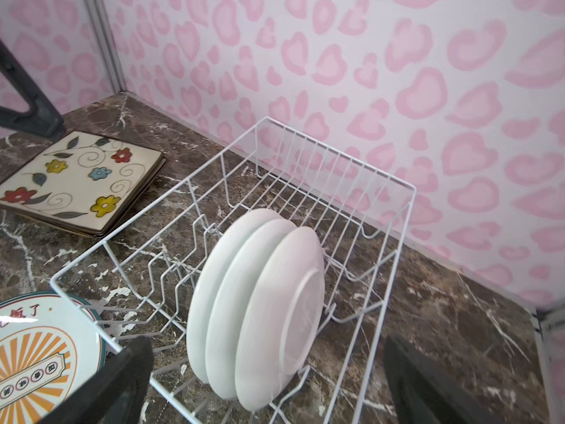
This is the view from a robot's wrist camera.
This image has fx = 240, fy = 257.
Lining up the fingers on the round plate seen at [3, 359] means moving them 32.2 cm left and 18.9 cm down.
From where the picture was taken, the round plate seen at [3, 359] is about 28.8 cm away.
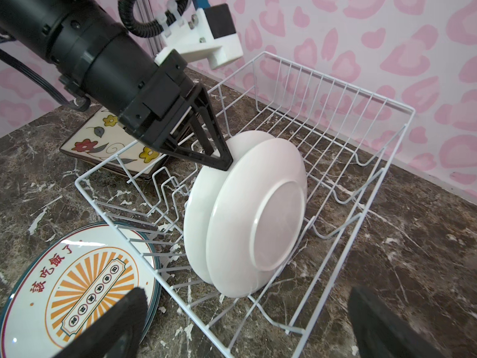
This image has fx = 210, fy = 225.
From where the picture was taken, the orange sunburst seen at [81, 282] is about 30.9 cm away.
